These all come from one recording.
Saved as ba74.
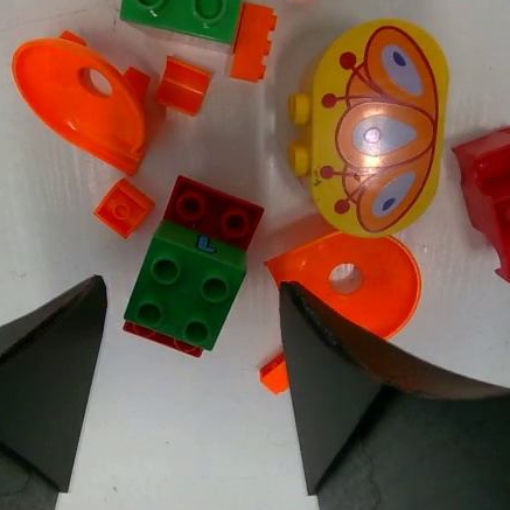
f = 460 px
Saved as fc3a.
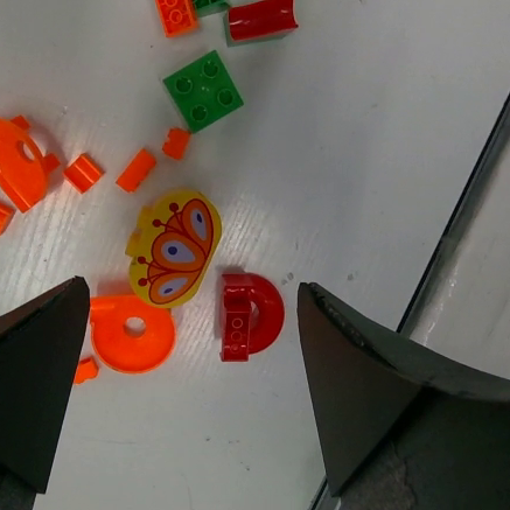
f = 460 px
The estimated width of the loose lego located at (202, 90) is 3.1 cm.
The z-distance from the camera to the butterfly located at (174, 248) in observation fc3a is 23.8 cm.
